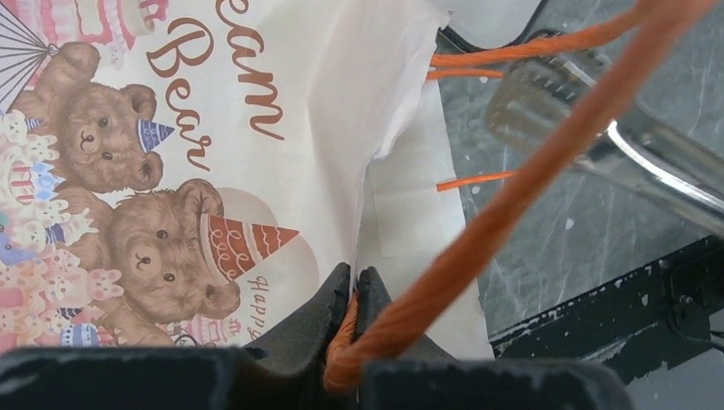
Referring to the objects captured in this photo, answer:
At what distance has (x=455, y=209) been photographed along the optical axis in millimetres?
281

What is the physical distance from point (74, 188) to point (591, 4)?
1.421ft

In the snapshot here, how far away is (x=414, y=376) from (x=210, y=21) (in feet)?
0.755

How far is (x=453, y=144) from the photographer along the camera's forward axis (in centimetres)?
36.7

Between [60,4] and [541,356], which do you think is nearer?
[60,4]

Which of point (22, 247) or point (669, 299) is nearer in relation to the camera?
point (22, 247)

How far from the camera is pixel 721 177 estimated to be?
0.208m

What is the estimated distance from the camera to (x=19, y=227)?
22.4cm

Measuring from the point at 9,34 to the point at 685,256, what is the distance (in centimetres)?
58.5

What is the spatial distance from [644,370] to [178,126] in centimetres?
49.4

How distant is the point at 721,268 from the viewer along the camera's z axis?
1.456 ft

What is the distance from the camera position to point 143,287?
0.724 ft

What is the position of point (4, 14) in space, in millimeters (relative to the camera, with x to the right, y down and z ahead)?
(-184, -98, 231)

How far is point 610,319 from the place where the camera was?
1.387 ft

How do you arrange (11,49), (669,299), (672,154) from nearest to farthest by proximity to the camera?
(672,154)
(11,49)
(669,299)

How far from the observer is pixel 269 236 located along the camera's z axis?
0.217 m

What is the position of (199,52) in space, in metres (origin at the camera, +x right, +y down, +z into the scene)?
(-0.082, -0.076, 0.222)

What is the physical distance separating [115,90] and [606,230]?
422 millimetres

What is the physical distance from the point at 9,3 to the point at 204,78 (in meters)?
0.112

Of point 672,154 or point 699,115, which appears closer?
point 672,154

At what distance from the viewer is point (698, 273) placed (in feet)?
1.443

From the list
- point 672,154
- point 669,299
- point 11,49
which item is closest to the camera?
point 672,154

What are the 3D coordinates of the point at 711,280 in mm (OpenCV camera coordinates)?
(374, 81, 444)
